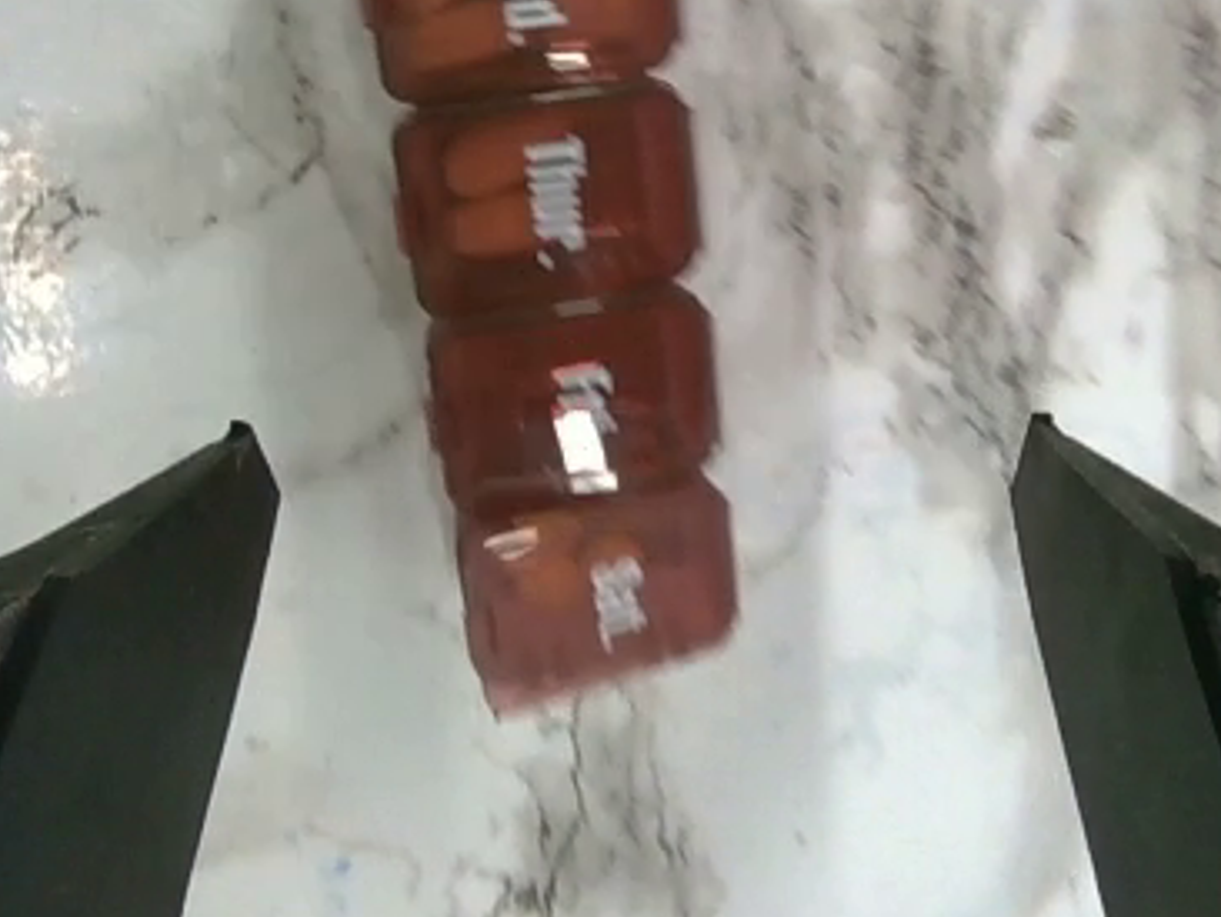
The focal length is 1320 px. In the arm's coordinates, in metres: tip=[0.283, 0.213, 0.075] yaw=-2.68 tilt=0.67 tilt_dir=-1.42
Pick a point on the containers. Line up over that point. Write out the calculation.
Containers: at (518, 158)
Where the gripper would land: (594, 387)
Gap right in the picture ≈ -0.009 m
Gap up in the picture ≈ 0.031 m
Picture right, in the arm's axes = (cos(yaw), sin(yaw)) = (cos(-2.68), sin(-2.68)) = (-0.895, -0.445)
Picture up, in the arm's axes = (-sin(yaw), cos(yaw)) = (0.445, -0.895)
Move = gap right × picture right + gap up × picture up = -0.009 × (-0.895, -0.445) + 0.031 × (0.445, -0.895) = (0.022, -0.024) m
Target = tip + move = (0.283, 0.213) + (0.022, -0.024) = (0.305, 0.189) m
Distance to move = √(0.022² + (-0.024)²) = 0.033 m
Lined up before moving (within 0.02 m)? 0.033 ≥ 0.02, so no
